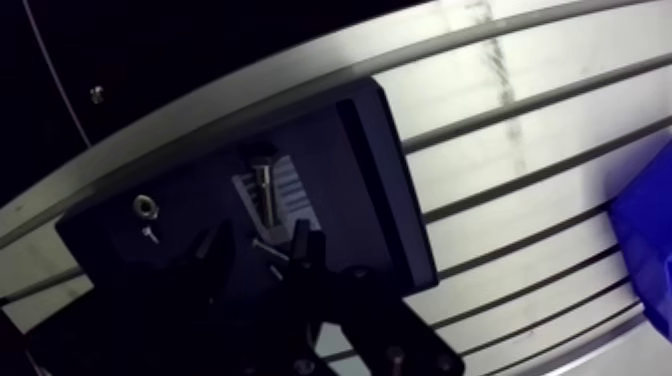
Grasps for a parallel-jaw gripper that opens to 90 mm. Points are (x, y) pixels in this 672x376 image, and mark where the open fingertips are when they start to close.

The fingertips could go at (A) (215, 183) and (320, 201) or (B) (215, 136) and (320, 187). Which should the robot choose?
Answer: A

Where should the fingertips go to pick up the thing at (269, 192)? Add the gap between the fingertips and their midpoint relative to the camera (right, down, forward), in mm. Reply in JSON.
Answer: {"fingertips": [[242, 186], [291, 189]], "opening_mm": 28, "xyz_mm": [-36, -6, 210]}

